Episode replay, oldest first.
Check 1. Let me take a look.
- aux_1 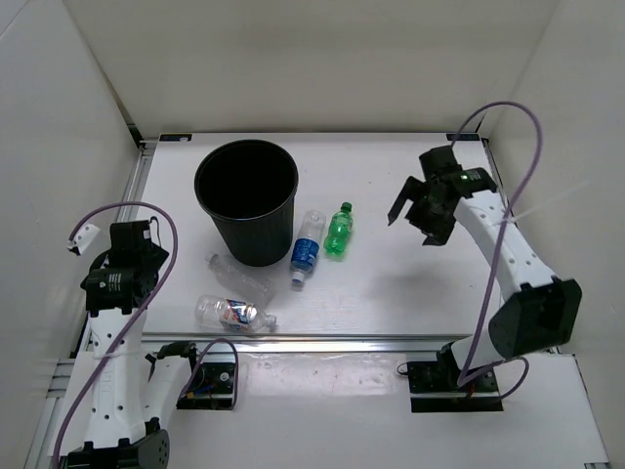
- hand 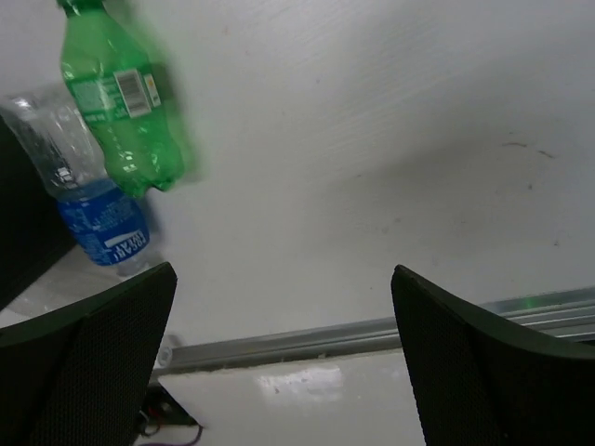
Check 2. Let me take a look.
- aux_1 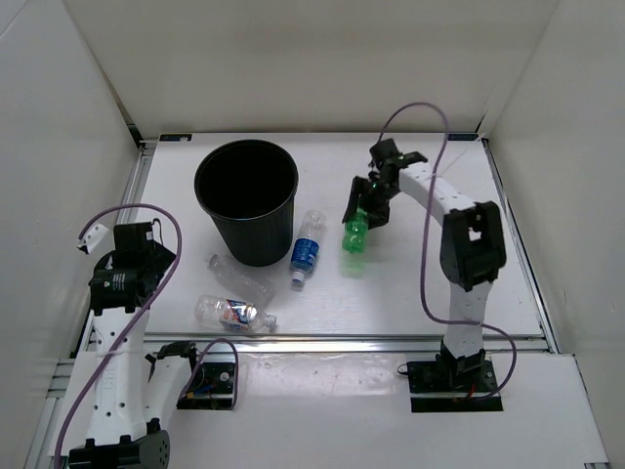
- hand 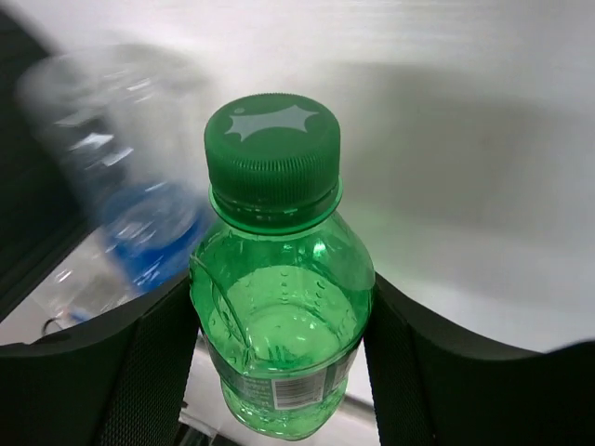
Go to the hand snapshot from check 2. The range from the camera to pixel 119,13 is 7.3 inches.
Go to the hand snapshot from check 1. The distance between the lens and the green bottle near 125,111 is 10.5 inches.
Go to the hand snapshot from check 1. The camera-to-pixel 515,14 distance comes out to 8.6 inches.
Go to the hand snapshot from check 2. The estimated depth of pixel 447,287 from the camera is 8.4 inches.
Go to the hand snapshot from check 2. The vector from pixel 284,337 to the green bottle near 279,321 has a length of 0.2 inches.
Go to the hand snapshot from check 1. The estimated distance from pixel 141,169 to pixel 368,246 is 8.1 inches.
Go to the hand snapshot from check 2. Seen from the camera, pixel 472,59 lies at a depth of 5.2 inches.
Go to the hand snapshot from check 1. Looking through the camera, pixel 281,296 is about 15.6 inches away.
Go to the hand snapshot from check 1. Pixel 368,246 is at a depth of 13.1 inches.
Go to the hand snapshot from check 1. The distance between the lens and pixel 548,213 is 10.8 inches.
